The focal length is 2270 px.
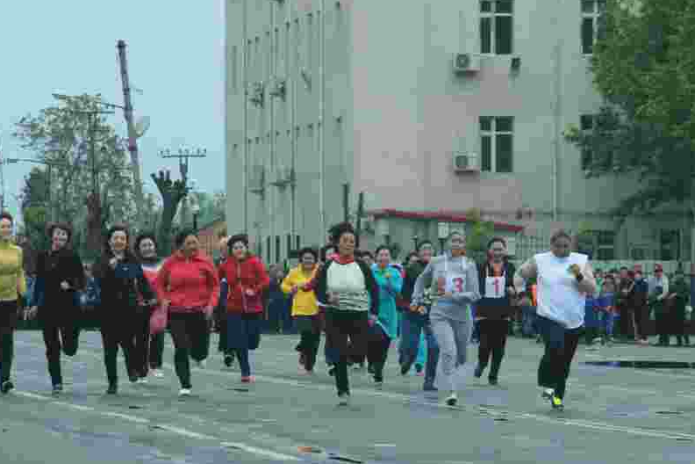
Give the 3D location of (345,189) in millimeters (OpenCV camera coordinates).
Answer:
(-57, -1099, 58573)

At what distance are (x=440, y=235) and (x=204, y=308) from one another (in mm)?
39603

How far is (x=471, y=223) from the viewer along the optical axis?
2383 inches

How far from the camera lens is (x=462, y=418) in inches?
743

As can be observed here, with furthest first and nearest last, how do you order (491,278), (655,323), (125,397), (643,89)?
(643,89), (655,323), (491,278), (125,397)

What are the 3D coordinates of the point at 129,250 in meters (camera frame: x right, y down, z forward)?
(-2.19, 0.18, 22.73)

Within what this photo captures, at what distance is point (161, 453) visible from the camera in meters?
14.8

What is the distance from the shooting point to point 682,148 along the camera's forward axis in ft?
199

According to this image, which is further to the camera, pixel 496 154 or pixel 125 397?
pixel 496 154

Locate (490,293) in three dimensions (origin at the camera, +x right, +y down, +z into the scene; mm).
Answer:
(1594, 687, 25229)

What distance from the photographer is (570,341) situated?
20828mm

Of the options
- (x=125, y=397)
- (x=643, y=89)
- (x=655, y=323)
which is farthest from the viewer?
(x=643, y=89)

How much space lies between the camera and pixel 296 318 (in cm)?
2832

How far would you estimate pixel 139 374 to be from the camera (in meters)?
23.6

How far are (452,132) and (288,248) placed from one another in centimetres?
1064

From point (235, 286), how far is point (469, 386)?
9.37 ft

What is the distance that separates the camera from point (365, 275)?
70.0ft

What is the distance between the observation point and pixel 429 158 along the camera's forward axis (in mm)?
65054

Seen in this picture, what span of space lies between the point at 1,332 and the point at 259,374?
6131 mm

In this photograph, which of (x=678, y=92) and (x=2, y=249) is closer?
(x=2, y=249)

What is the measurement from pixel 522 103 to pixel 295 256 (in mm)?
29938

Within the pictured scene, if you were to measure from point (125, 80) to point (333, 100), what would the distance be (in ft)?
28.3

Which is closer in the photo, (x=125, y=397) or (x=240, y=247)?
(x=125, y=397)
